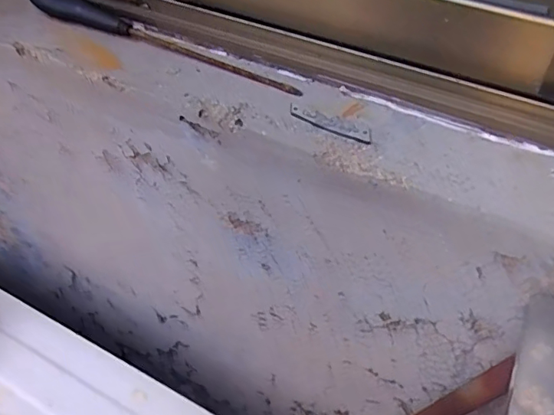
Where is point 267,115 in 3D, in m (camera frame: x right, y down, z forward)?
(-0.008, -0.083, 0.471)

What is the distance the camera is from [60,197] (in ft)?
2.347

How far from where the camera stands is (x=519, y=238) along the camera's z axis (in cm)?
39.7

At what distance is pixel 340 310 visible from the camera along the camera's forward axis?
56.2cm

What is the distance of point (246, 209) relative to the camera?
527 millimetres

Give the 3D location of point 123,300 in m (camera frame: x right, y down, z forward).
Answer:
(-0.239, 0.145, 0.815)

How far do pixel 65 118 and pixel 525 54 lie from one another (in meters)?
0.471

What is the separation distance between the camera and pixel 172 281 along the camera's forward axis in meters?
0.699

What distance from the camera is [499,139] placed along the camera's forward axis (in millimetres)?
463

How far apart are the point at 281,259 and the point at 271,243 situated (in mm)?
24

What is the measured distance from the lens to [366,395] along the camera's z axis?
0.651 metres

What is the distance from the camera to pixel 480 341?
0.490 metres

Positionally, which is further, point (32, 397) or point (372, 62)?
point (32, 397)

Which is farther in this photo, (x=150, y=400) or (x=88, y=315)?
(x=88, y=315)

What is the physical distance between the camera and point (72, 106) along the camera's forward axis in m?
0.564

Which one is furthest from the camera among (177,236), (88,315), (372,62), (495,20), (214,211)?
(88,315)

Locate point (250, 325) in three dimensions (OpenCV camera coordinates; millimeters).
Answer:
(-33, 151, 671)

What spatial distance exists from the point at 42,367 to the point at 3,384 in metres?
0.048

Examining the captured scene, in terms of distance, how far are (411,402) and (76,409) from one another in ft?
1.312

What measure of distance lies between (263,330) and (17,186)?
41.2 centimetres

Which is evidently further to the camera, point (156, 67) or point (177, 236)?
point (177, 236)

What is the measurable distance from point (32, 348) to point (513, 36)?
676 millimetres

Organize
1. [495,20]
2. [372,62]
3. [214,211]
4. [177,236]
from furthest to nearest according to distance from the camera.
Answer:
1. [177,236]
2. [214,211]
3. [372,62]
4. [495,20]
